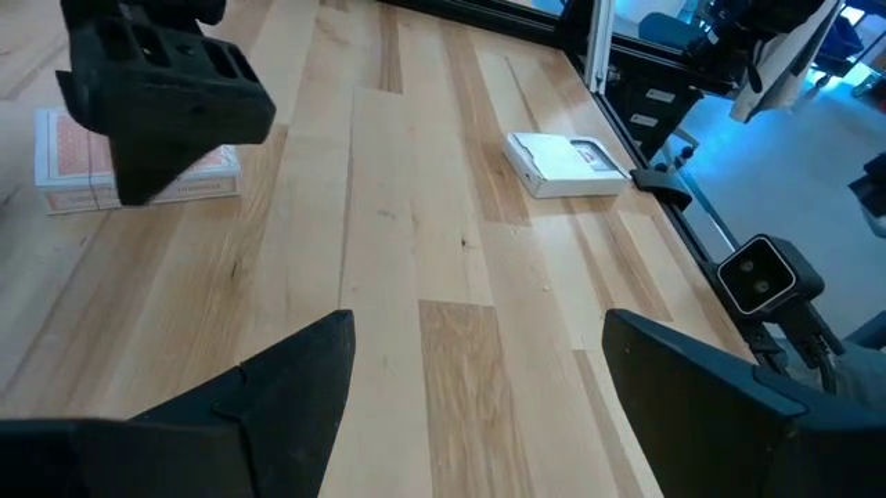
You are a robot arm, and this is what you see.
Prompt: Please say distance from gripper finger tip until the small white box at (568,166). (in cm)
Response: Around 27.8 centimeters

